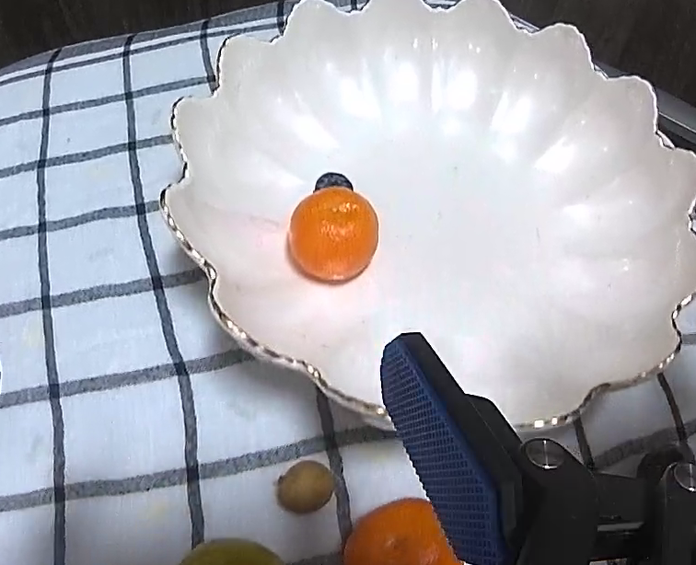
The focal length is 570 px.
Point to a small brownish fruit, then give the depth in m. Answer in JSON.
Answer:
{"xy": [305, 485], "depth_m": 0.222}

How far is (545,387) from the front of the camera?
249mm

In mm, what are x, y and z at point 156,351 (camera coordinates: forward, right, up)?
(265, -91, -36)

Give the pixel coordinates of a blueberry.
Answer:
[332,181]

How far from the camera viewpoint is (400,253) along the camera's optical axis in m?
0.30

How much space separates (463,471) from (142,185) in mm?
290

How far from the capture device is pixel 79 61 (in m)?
0.38

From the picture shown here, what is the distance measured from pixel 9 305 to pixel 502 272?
0.27m

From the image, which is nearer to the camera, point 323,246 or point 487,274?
point 323,246

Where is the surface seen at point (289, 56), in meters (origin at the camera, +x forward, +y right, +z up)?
(0.322, -0.032, 0.136)

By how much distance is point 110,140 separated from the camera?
33.6 centimetres

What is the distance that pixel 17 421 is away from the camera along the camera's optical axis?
9.13 inches

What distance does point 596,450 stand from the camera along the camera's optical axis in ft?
0.84

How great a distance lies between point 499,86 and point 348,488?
260mm

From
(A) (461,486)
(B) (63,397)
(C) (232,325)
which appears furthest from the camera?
(B) (63,397)

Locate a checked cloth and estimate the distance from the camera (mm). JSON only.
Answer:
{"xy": [50, 262], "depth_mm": 282}

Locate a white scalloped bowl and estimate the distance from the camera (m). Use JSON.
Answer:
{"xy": [519, 152], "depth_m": 0.347}

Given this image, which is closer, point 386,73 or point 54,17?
point 386,73

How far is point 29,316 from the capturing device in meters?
0.26

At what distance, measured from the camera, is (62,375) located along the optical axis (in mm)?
250

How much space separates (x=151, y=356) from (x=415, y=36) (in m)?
0.26
